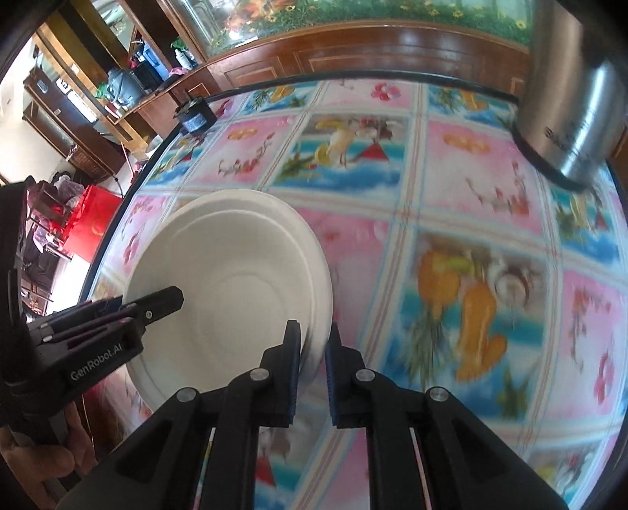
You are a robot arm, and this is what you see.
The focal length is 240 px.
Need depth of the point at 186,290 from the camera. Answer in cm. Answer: 16.3 centimetres
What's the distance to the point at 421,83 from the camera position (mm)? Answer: 242 millimetres
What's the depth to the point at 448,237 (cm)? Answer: 16.3 centimetres
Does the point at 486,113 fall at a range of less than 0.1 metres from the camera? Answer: no
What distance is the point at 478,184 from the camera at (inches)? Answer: 6.7 inches
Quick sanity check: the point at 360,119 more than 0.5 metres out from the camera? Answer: no
